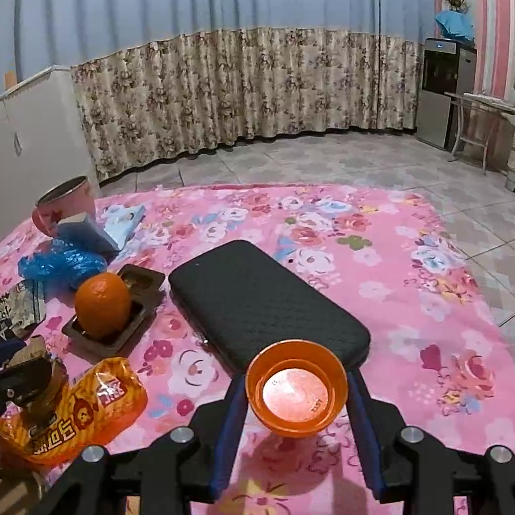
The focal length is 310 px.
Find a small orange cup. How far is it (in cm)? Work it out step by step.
Pixel: (295, 384)
Edges: (260, 351), (331, 422)
Size in the image = sqrt((331 - 260)^2 + (422 - 351)^2) = 100 px
True size: about 3.9 cm
Depth = focal length * true size / size in the image = 310 * 3.9 / 100 = 12.1 cm
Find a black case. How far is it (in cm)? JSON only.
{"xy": [245, 304], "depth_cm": 20.5}
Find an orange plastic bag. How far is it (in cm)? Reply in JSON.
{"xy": [104, 402], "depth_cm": 15.6}
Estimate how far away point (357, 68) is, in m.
2.00
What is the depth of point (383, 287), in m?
0.23
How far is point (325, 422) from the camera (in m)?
0.11
